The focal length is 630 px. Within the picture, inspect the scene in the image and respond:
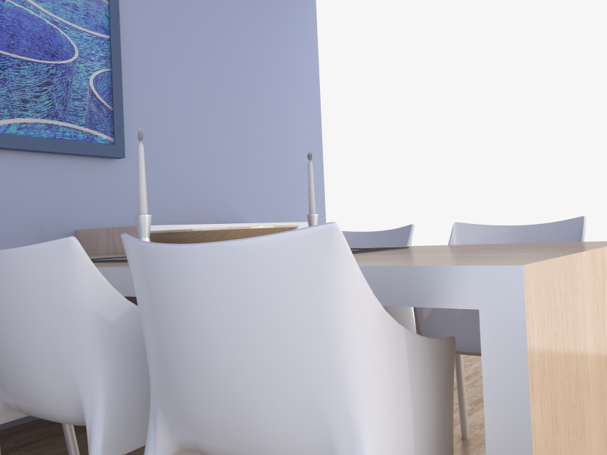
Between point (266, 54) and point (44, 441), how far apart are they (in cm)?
279

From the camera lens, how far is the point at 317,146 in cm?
473

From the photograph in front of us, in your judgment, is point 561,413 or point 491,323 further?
point 561,413

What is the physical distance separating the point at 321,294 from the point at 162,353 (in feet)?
1.04

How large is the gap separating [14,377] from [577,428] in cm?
108

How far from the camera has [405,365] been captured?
958 millimetres

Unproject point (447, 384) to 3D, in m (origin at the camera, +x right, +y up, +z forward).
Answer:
(0.25, -0.27, 1.09)

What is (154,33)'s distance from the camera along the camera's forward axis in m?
3.46

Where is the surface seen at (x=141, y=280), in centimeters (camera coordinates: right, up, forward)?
(-26, -8, 102)

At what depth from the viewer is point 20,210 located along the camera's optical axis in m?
2.77

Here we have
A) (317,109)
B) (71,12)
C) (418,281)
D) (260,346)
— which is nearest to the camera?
(260,346)

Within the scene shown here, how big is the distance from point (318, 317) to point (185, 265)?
21cm

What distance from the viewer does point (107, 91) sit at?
310 cm

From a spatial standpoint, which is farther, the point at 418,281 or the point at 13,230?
the point at 13,230

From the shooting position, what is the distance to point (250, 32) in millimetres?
4137

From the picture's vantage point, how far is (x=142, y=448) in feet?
7.74

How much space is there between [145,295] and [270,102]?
11.2ft

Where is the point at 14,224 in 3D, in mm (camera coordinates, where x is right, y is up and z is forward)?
(-1265, 14, 2750)

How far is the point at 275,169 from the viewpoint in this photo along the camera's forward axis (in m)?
4.30

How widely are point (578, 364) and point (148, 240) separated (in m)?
1.01

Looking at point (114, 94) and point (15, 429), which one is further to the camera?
point (114, 94)

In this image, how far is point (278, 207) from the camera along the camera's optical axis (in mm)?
4306

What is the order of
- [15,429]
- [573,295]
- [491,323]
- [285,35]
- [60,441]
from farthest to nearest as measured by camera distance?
[285,35] > [15,429] > [60,441] > [573,295] > [491,323]
